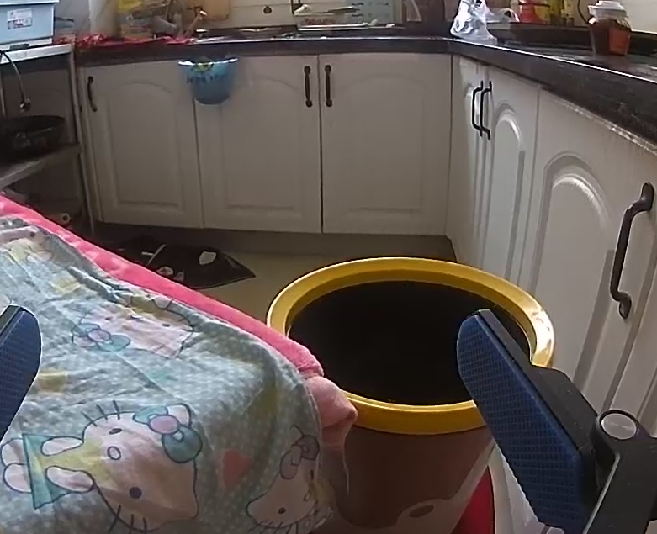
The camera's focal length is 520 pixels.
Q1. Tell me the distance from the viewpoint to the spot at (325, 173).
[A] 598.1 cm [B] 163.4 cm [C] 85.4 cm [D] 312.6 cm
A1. [B] 163.4 cm

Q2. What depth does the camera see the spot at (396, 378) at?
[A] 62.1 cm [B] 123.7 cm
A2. [A] 62.1 cm

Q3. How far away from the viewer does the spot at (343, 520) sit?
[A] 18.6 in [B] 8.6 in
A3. [A] 18.6 in

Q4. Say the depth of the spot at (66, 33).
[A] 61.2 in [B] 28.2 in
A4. [A] 61.2 in

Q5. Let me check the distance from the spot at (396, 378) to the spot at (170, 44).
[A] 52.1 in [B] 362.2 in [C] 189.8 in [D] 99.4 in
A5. [A] 52.1 in

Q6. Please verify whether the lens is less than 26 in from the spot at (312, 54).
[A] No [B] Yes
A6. [A] No

